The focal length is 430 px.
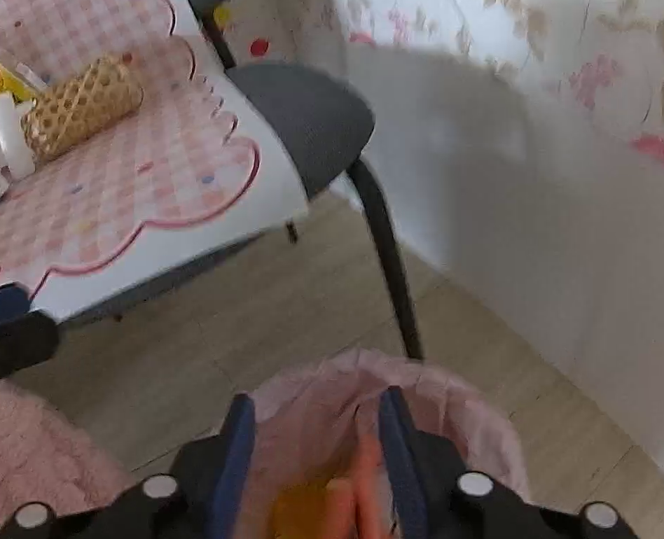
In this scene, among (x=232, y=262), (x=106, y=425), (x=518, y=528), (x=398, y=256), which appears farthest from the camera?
(x=232, y=262)

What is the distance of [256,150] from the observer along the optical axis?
28.7cm

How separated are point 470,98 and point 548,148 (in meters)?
0.129

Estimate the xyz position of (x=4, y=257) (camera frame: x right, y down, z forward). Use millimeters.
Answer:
(-252, -14, 265)

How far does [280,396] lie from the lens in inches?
14.31

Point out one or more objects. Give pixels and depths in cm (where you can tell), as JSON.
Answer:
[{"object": "orange knit glove", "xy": [358, 537]}, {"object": "pink bag", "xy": [484, 425], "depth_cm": 31.5}, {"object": "grey chair", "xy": [309, 117], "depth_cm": 31.2}]

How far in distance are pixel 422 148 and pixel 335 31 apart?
0.878 ft

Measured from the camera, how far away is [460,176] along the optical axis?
62.3 cm

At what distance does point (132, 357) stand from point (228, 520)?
2.665 ft

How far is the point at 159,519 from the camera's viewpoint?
0.063 metres

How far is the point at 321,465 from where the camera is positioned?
43.9cm

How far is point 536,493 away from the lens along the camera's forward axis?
1.639 feet

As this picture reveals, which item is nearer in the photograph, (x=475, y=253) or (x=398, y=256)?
(x=398, y=256)

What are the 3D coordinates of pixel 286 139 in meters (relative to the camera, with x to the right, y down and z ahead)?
(-0.031, -0.091, 0.291)

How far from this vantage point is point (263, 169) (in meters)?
0.274

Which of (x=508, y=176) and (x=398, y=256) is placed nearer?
(x=398, y=256)

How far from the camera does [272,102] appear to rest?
0.347 meters

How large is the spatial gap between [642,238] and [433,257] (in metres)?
0.454
